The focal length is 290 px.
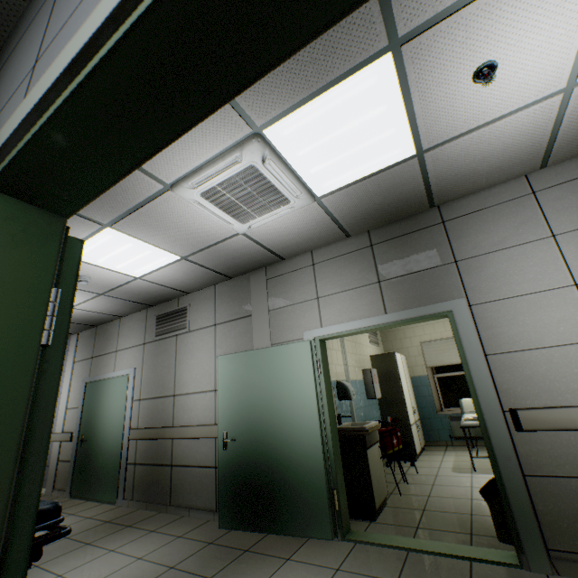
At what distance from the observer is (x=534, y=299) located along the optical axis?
2.64 meters

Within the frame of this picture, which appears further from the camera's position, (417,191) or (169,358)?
(169,358)

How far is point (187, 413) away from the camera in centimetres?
450

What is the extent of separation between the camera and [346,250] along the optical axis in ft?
12.4

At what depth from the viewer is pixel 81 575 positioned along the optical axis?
277 cm

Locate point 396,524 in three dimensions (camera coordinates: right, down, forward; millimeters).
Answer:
(1179, 2592, 3184)

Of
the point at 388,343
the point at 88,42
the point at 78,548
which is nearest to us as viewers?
the point at 88,42

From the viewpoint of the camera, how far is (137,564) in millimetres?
2883

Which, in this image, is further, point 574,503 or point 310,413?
point 310,413

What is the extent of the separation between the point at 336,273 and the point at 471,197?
5.57ft

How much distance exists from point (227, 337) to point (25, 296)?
12.2 ft

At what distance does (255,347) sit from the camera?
4105 mm

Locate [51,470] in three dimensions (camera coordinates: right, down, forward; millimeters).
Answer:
(-4957, 3790, 6020)

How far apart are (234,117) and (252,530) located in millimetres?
4126

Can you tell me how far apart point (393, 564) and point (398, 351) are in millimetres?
5760

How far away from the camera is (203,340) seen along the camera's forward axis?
471 cm

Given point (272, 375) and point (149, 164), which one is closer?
point (149, 164)

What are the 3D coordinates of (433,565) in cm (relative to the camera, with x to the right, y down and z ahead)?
(120, 230, 240)

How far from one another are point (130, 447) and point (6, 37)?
5476mm

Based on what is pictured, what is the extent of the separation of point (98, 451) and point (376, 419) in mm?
5380

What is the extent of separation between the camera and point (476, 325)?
2822 mm

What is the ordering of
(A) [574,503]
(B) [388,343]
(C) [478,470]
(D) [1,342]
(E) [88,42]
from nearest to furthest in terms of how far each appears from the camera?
(E) [88,42]
(D) [1,342]
(A) [574,503]
(C) [478,470]
(B) [388,343]

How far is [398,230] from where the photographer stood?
3469 mm
